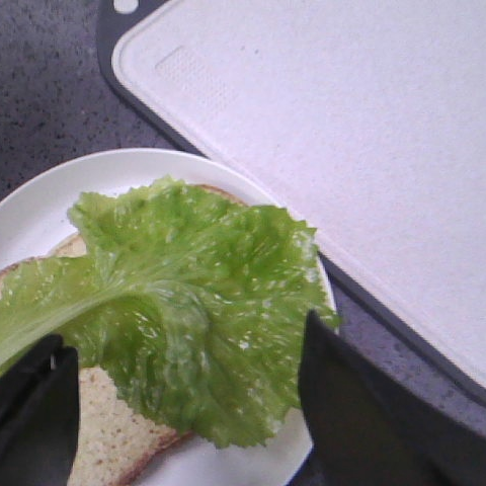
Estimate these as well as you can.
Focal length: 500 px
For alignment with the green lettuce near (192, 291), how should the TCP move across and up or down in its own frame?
0.3 cm to the right / 2.5 cm down.
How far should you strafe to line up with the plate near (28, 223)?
8.0 cm to the left.
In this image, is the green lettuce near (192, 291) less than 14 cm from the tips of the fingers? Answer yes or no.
Yes.
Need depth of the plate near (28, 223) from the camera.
25.7 cm.
